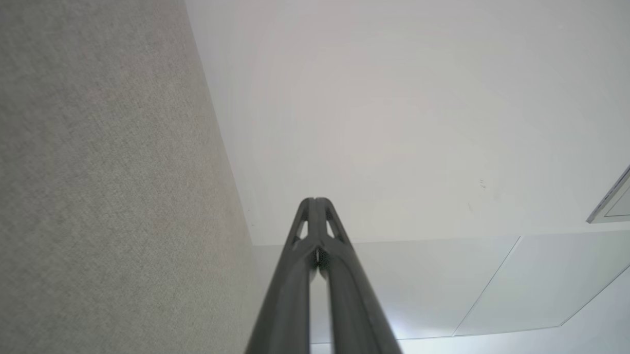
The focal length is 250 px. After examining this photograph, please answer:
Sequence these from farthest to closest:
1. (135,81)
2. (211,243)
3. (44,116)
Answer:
1. (211,243)
2. (135,81)
3. (44,116)

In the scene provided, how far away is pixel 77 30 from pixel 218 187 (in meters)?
0.252

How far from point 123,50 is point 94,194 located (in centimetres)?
11.5

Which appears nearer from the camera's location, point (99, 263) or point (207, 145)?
point (99, 263)

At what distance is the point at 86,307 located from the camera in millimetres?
156

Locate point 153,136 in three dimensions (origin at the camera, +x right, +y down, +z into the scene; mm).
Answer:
(-146, -37, 221)

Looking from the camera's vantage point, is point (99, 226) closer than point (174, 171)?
Yes

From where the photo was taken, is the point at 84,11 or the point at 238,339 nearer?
the point at 84,11

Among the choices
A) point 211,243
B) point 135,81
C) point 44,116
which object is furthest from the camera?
point 211,243

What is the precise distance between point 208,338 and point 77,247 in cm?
23.9

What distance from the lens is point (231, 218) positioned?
1.401 feet

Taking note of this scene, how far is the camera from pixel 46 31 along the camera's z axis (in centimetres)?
12.8

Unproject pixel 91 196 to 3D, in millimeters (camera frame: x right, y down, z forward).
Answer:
(-145, 13, 158)

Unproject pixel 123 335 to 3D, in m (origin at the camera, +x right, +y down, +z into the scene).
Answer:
(-0.145, 0.121, 0.187)

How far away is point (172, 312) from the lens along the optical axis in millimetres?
246

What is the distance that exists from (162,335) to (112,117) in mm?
198

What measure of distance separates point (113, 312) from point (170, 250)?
7.1 centimetres

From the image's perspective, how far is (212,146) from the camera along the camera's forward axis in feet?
1.187

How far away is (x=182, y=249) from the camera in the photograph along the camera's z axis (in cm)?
26.5

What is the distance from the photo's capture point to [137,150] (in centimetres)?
20.0

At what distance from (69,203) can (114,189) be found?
1.32 inches

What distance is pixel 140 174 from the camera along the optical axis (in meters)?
0.203

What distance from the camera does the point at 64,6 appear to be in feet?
0.453
